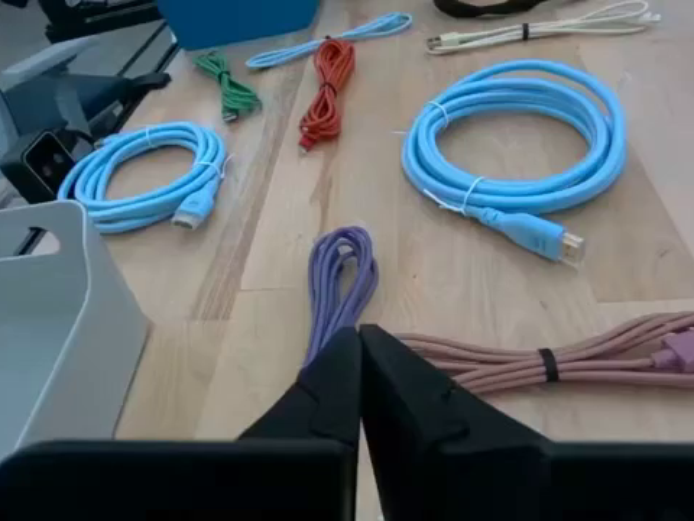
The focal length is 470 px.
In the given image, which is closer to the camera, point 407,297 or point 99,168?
point 407,297

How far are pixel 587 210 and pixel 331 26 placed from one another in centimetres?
38.1

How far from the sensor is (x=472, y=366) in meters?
0.215

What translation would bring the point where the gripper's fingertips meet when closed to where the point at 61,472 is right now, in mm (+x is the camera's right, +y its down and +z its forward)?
(-23, -3, -76)

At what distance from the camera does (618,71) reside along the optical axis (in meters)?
0.358

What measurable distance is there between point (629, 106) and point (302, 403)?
0.348 m

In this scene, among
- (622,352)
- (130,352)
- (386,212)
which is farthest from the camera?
(386,212)

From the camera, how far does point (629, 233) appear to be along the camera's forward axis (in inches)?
10.00

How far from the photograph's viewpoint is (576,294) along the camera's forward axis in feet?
0.768

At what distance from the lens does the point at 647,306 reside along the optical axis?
22.4cm

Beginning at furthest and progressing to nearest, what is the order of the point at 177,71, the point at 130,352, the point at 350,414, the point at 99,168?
the point at 177,71 > the point at 99,168 > the point at 130,352 > the point at 350,414

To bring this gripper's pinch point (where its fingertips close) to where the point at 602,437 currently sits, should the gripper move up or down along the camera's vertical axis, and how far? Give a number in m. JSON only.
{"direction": "down", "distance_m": 0.050}

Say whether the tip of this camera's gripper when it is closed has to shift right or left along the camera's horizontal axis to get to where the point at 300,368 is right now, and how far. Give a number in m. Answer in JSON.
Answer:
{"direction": "left", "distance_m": 0.025}

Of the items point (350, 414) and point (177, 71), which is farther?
point (177, 71)

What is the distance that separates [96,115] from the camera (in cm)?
133.7

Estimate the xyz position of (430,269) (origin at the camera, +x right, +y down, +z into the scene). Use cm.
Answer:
(4.5, 0.5, 26.1)

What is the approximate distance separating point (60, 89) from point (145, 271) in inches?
44.95

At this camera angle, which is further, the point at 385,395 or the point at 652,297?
the point at 652,297

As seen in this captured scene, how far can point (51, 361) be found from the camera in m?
0.258

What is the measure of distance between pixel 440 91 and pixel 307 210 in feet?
0.531

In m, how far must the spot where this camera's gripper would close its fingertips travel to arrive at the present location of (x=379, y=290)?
0.148

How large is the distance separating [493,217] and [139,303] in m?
0.217

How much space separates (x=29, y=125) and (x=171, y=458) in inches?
55.59

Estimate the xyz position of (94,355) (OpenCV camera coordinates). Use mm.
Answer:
(-118, 44, 208)

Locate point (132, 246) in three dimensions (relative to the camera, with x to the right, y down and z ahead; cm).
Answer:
(-15.4, -1.0, 32.2)

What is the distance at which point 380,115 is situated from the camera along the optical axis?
380 mm

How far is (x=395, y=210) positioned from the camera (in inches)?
11.74
